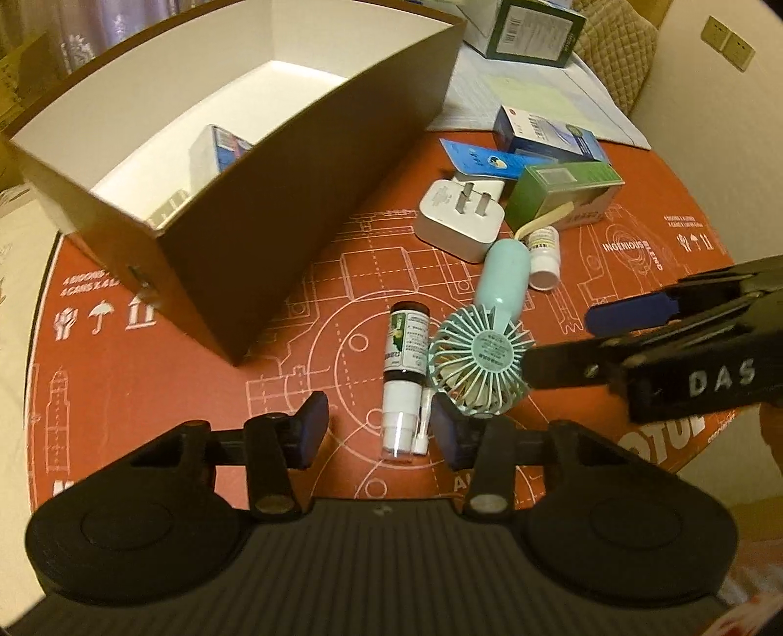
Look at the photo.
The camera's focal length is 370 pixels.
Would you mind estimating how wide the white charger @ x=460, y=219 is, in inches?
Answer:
2.3 in
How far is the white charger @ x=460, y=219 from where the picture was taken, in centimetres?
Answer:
24.4 cm
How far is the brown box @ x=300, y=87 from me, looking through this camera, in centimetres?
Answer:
35.1 cm
